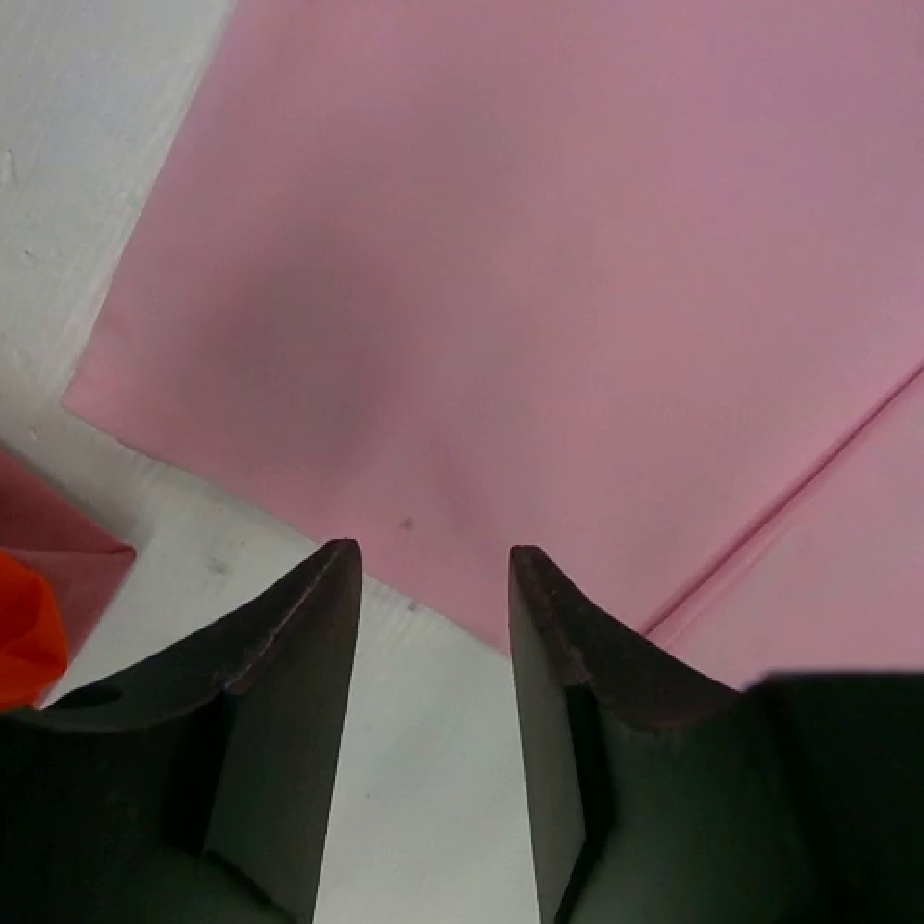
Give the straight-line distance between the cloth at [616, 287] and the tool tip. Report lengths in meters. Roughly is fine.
0.12 m, roughly.
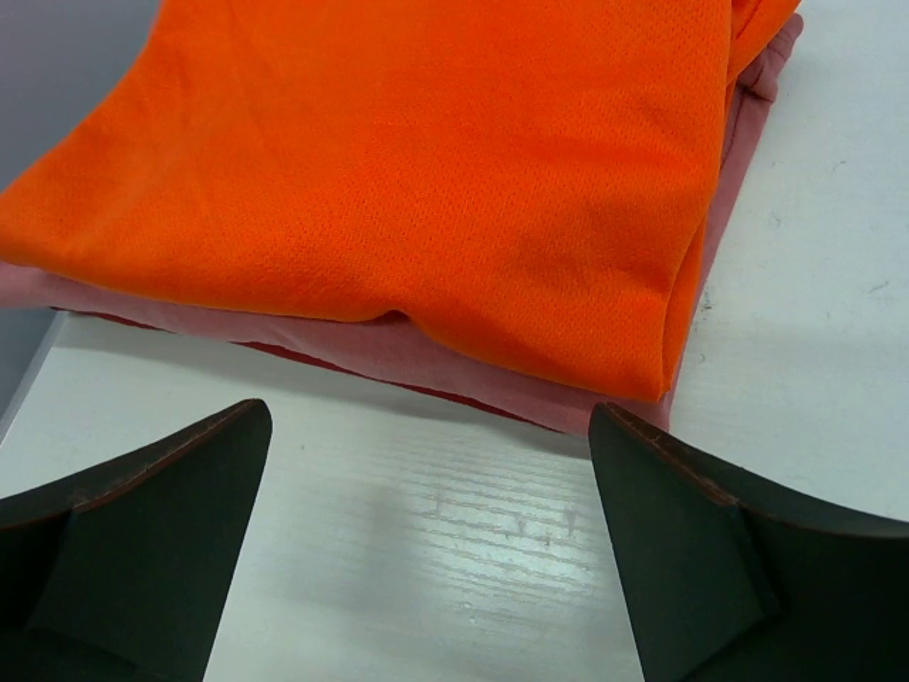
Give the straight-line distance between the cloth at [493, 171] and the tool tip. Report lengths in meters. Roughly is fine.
0.07 m, roughly.
